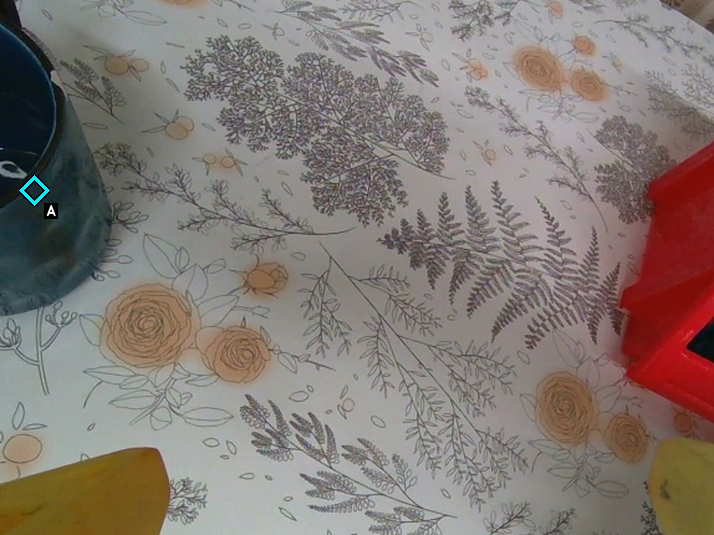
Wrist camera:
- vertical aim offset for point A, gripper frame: 3.5 centimetres up
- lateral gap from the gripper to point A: 11.4 centimetres left
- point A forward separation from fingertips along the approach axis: 7.6 centimetres
